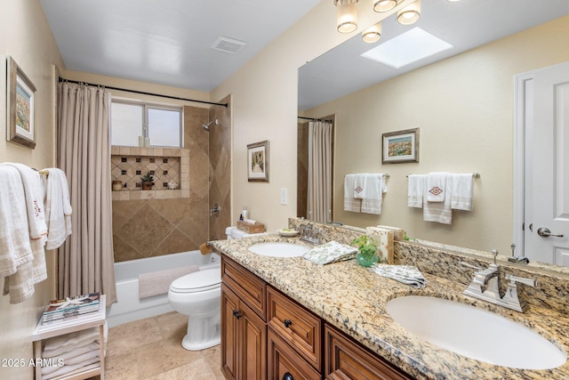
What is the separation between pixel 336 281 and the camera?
103 cm

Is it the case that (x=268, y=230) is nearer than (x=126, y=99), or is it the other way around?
(x=268, y=230)

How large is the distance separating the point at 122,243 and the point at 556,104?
12.2 feet

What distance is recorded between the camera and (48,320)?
167cm

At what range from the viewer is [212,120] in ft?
11.4

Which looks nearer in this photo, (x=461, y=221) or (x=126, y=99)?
(x=461, y=221)

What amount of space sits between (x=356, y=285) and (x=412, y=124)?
0.78 m

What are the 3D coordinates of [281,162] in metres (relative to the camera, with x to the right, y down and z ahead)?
(-0.03, -0.22, 2.12)

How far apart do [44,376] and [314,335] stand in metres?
1.82

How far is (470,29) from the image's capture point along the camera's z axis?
1.02 metres

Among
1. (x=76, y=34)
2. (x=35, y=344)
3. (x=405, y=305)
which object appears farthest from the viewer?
(x=76, y=34)

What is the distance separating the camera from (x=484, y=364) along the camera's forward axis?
1.86 ft

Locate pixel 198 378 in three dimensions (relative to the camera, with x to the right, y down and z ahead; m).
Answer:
(-0.59, 1.30, 1.81)

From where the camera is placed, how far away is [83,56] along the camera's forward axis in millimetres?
2467

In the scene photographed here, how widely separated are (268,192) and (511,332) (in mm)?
1767

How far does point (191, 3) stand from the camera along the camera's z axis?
1714 mm

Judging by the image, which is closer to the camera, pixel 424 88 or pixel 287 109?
pixel 424 88

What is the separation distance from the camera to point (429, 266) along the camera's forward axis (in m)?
1.12

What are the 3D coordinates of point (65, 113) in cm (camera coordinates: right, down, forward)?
(-199, -69, 238)

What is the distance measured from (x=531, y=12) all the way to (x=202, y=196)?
3.43 meters

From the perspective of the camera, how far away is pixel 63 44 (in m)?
2.26

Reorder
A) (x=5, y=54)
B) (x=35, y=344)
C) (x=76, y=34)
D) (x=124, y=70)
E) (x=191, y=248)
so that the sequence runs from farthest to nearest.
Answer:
(x=191, y=248) → (x=124, y=70) → (x=76, y=34) → (x=35, y=344) → (x=5, y=54)

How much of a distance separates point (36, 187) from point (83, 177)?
5.41 feet
